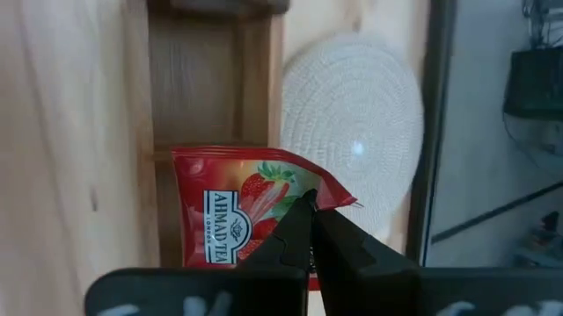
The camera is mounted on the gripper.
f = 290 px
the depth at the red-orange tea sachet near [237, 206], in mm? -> 106
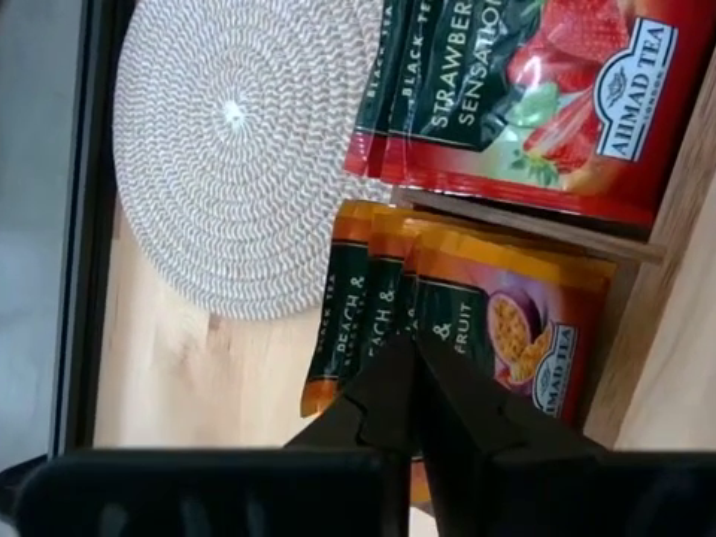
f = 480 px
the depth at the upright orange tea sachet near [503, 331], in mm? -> 131
